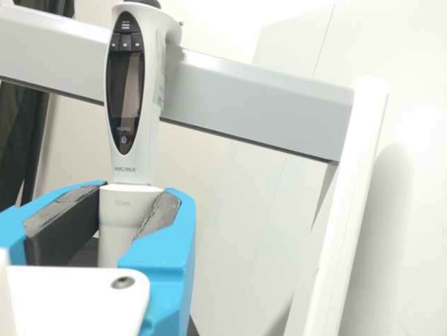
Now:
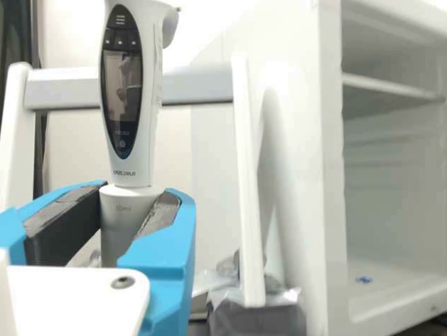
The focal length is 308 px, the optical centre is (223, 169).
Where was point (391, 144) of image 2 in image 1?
out of view
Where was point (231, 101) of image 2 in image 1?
[331, 163]
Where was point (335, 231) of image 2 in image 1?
out of view
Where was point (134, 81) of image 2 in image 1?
moved
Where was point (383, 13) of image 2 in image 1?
out of view
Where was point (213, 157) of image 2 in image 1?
[255, 187]
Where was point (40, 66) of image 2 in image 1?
out of view
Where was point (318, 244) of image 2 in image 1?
out of view
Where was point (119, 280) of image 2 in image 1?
on the gripper
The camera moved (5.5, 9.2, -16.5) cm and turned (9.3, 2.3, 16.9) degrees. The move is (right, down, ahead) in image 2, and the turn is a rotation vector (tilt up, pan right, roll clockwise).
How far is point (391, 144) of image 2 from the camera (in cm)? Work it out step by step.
In image 1: out of view, so can't triangulate
Estimated depth ≈ 56.9 cm
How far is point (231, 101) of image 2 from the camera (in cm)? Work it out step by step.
In image 1: (331, 163)
Lens distortion: small
Without the rotation = (331, 163) rotated by (-9.3, -2.3, -16.9) degrees = (319, 183)
Shift in x = 319 - 231 = 88 px
Pixels from centre = 319 - 223 = 96 px
Depth = (focal length * move right - pixels from centre * move ahead) / shift = (308 * 5.5 - 96 * (-16.5)) / 88 = (1694 - (-1584)) / 88 = 3278 / 88 = 37.2 cm
